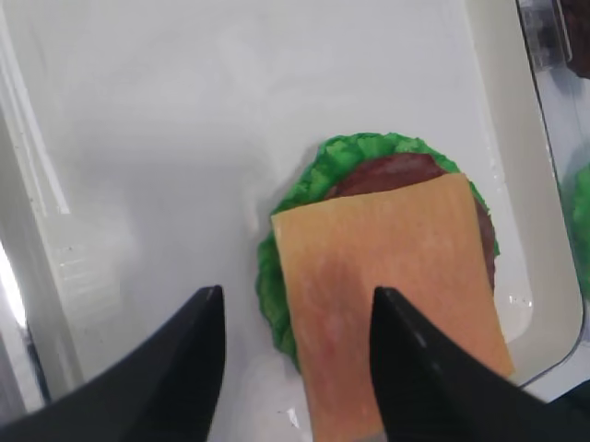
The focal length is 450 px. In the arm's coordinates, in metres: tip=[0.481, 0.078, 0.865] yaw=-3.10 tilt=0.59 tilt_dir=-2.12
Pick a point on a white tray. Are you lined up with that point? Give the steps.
White tray: at (164, 120)
Spot straight below the gripper: (232, 284)
Error right in the image ≈ -0.030 m
Error up in the image ≈ 0.068 m
Image right, in the arm's axes = (cos(yaw), sin(yaw)) = (cos(-3.10), sin(-3.10)) = (-0.999, -0.042)
Image up, in the arm's axes = (-sin(yaw), cos(yaw)) = (0.042, -0.999)
Move = error right · image right + error up · image up = -0.030 · (-0.999, -0.042) + 0.068 · (0.042, -0.999) = (0.033, -0.067) m
New position = tip + move = (0.481, 0.078) + (0.033, -0.067) = (0.514, 0.011) m
Length of the move = √(0.033² + (-0.067)²) = 0.075 m
Lined up (within 0.02 m)? 0.075 ≥ 0.02, so no
